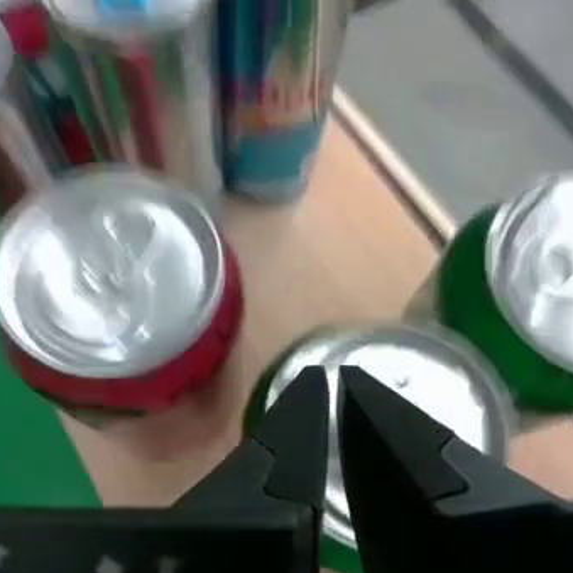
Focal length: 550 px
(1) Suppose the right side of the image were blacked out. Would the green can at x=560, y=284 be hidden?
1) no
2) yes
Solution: 2) yes
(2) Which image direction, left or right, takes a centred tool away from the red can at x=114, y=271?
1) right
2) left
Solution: 1) right
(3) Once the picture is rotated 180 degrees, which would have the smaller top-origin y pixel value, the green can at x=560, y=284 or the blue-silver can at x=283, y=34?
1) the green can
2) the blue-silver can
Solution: 1) the green can
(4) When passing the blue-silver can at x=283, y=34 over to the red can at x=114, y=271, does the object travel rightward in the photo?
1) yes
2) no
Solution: 2) no
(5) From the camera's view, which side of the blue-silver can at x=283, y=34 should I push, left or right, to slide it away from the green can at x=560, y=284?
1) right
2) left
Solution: 1) right
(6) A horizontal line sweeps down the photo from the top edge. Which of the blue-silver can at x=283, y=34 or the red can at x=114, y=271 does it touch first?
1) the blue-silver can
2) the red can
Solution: 1) the blue-silver can
